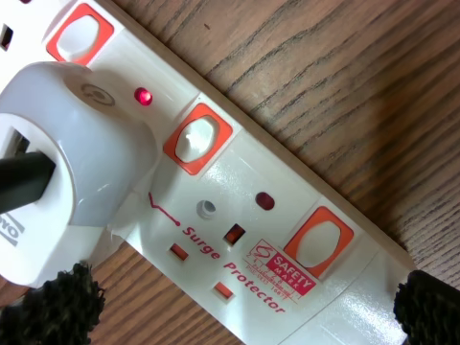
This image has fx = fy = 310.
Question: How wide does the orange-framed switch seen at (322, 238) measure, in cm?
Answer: 2 centimetres

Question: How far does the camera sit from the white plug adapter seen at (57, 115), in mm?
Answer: 77 millimetres

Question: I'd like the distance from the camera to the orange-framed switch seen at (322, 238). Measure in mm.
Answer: 105 millimetres

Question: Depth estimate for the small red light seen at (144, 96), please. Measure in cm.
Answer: 11 centimetres

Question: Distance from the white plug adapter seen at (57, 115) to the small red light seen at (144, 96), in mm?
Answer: 34 millimetres

